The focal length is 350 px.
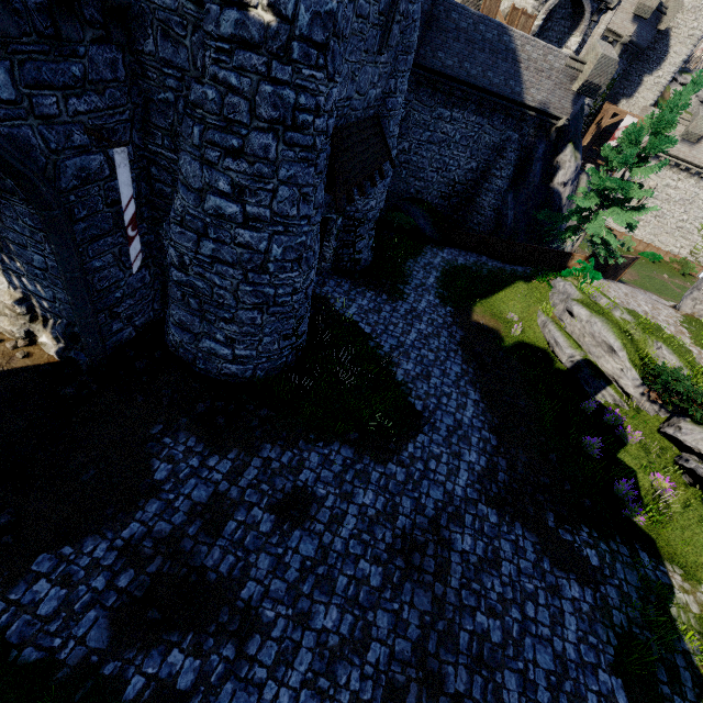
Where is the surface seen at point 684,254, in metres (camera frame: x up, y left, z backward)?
(10.23, -35.09, -37.00)

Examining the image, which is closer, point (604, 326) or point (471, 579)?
point (471, 579)

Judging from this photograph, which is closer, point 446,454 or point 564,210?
point 446,454

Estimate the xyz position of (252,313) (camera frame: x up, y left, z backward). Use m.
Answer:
(1.02, 2.67, -9.44)

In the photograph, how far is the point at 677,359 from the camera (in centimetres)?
1438

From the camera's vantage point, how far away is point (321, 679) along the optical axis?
6559 millimetres

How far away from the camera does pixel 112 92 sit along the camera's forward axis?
7039 mm

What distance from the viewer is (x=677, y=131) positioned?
103ft

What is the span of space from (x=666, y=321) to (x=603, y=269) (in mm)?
6956

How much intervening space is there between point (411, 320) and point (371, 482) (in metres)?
8.04

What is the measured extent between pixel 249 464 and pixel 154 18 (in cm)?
957

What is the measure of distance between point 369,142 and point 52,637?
14454 mm

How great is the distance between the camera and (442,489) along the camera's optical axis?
33.1 ft

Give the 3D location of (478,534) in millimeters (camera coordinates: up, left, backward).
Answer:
(-4866, -3375, -9352)

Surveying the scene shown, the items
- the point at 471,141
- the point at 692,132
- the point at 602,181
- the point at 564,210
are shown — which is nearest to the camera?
the point at 602,181

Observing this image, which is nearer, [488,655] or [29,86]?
[29,86]

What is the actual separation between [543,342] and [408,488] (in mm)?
11269

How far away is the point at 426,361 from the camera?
1382cm

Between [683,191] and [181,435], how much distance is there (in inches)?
1877

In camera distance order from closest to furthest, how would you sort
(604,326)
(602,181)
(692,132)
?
(604,326), (602,181), (692,132)

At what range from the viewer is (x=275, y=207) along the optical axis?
7.81 metres

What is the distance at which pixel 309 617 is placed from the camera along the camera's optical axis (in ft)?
23.6

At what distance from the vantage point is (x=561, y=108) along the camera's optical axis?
2086 cm
